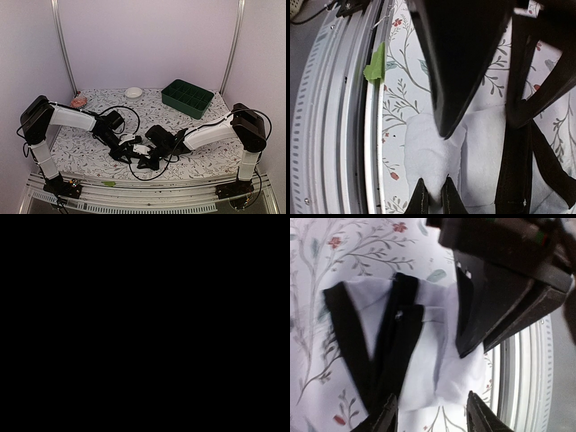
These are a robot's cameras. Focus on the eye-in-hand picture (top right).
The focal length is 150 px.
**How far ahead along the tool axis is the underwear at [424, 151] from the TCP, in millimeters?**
Estimated 7 mm.

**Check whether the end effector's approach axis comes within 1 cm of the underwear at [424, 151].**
No

